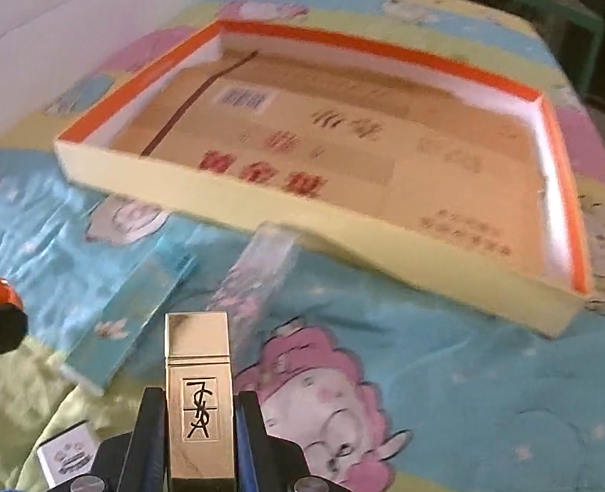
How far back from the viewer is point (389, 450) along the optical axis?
0.507ft

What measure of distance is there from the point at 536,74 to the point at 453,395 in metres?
0.431

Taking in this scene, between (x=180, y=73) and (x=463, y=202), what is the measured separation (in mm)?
240

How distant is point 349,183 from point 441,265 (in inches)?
3.34

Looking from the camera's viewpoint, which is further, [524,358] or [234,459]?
[524,358]

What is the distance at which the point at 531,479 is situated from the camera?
0.483 ft

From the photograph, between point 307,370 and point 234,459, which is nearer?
point 234,459

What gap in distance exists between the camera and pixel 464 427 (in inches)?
6.40

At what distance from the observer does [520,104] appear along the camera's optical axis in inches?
13.09

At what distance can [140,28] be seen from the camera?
45.1 centimetres

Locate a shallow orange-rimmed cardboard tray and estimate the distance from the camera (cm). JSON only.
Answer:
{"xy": [561, 176], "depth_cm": 24.9}

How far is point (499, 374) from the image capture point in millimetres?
180

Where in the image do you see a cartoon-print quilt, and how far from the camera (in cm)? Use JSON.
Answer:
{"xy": [461, 370], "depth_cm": 18.0}

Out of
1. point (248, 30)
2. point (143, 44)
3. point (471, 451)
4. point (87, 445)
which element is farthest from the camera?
point (143, 44)

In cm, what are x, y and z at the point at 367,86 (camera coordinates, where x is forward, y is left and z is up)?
(34.6, -5.7, 13.0)

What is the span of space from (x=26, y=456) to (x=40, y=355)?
49mm

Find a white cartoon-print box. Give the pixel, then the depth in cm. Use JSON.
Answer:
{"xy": [68, 453], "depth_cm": 13.2}

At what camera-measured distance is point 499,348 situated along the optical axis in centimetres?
18.9

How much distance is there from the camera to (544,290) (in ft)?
0.590

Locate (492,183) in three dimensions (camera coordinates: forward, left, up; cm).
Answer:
(26.7, -12.5, 4.1)
